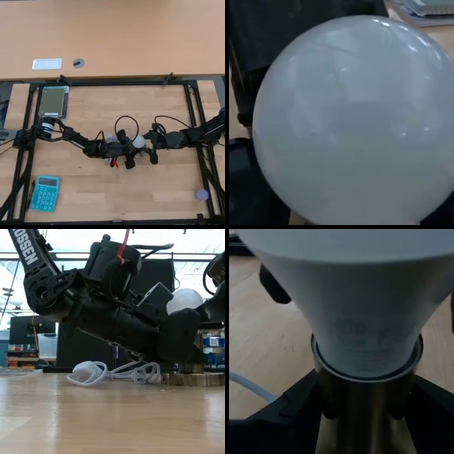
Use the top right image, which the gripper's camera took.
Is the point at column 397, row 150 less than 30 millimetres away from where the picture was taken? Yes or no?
no
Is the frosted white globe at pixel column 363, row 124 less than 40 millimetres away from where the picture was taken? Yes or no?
no
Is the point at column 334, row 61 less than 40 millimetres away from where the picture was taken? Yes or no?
no
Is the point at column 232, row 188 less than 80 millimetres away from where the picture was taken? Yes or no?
no
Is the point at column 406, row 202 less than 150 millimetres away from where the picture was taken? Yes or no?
yes
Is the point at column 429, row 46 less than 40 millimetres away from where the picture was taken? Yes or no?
no
